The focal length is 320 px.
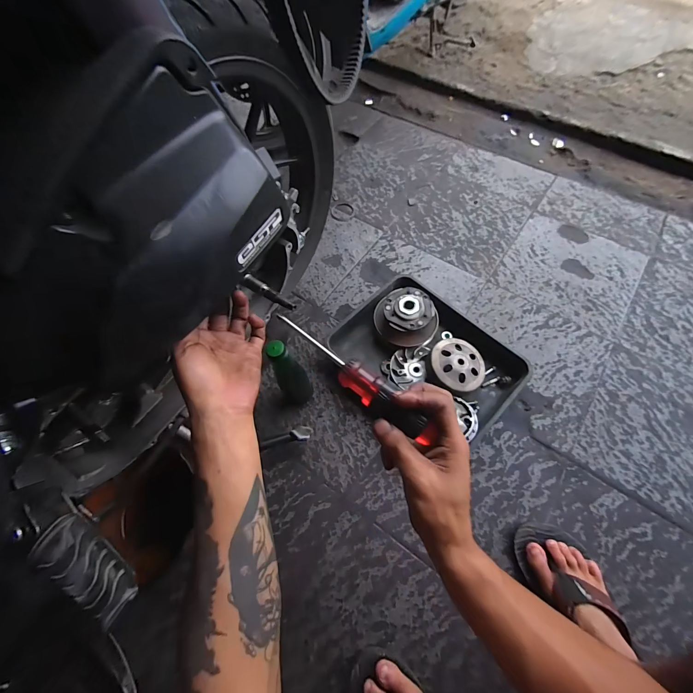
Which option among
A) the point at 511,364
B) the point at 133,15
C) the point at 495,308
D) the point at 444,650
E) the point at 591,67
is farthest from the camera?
the point at 591,67

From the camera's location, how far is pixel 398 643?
48.4 cm

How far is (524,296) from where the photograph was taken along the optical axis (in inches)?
29.37

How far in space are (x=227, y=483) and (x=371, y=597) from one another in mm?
400

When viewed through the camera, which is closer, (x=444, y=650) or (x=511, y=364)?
(x=444, y=650)

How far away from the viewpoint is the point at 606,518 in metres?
0.54

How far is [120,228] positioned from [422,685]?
2.225 ft

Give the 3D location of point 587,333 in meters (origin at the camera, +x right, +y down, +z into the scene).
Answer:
(0.529, -0.028, 0.697)

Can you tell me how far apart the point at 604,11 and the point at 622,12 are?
7.9cm

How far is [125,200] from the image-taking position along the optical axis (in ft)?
0.70

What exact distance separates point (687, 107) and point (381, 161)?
1091 mm

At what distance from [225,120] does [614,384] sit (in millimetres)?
791

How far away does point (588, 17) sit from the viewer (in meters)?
1.41

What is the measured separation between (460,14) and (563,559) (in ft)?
6.64

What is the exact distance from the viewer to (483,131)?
106.9cm

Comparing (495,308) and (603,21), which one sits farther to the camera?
(603,21)

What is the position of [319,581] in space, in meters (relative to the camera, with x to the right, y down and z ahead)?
(-0.045, 0.387, 0.521)

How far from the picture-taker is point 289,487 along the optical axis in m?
0.59

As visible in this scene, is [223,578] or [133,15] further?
[223,578]

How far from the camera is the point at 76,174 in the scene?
0.660ft

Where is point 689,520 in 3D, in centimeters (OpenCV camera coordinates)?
(57.8, 29.3, 53.5)

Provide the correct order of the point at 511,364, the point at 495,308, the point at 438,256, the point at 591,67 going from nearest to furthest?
the point at 511,364 → the point at 495,308 → the point at 438,256 → the point at 591,67

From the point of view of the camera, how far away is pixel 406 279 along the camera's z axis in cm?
72.8
